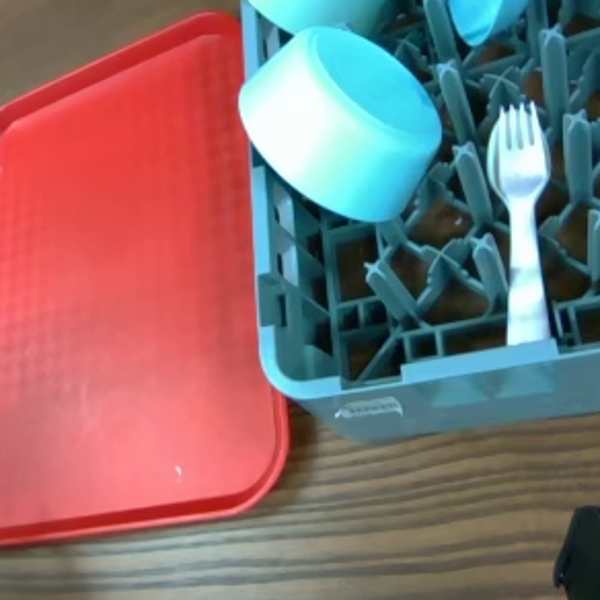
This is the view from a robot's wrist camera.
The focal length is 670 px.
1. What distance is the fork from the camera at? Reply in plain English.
About 35.5 cm.
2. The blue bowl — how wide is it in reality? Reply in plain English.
Approximately 10.3 cm.
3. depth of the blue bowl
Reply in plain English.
Roughly 33.0 cm from the viewpoint.
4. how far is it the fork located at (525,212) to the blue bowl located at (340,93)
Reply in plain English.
It comes to 11.9 cm.
